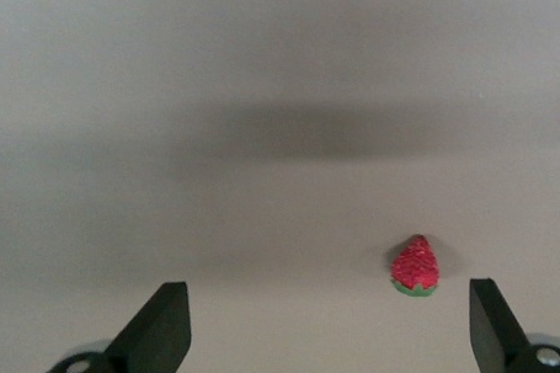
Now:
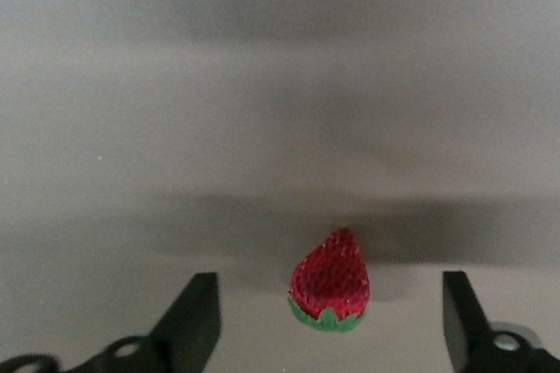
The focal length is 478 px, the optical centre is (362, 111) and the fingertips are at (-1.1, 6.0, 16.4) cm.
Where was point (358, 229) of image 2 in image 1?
[434, 226]
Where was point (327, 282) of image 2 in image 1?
[414, 269]
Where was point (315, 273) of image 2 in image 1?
[408, 264]
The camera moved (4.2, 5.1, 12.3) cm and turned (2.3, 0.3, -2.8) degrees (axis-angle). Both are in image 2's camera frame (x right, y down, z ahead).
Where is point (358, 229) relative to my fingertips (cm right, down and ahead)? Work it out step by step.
Match in image 1: (434, 226)
Lens distortion: small
With the camera's turn undone = (434, 226) rotated by (-2.3, -0.3, 2.8) degrees = (426, 250)
Disparity in x = 426 - 358 = 68 px
Pixels from centre = 426 - 362 = 64 px
Depth = (focal length × move right - pixels from centre × move ahead) / disparity = (478 × 4.2 - 64 × 12.3) / 68 = (2007.6 - 787.2) / 68 = 1220.4 / 68 = 17.9 cm
Right of the camera = (x - centre x) × depth / focal length = (358 - 362) × 17.9 / 478 = -0.1 cm
Down from the camera = (y - centre y) × depth / focal length = (229 - 111) × 17.9 / 478 = 4.4 cm
From the fingertips = (right, down, depth) - fingertips = (-0.1, 4.4, 17.9) - (-1.1, 6.0, 16.4) = (1.0, -1.6, 1.5) cm
Between the fingers? no
